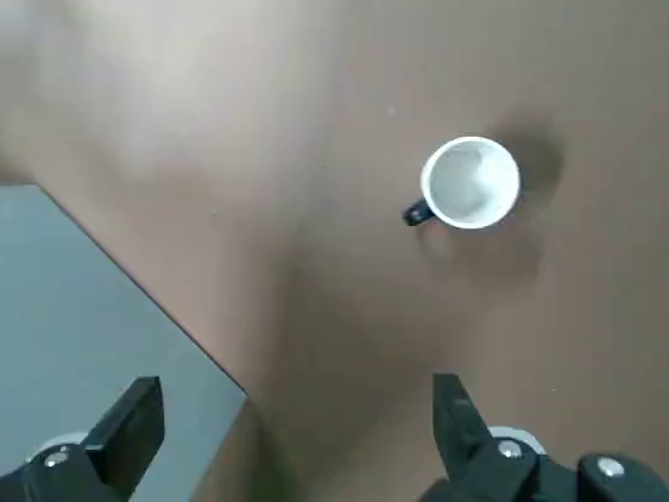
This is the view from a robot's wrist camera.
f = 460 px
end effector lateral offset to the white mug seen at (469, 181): Right 0.179m
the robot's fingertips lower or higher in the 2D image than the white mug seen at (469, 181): Lower
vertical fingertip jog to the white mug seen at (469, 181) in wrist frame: Up 0.053m
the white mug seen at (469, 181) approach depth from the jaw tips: 0.407m
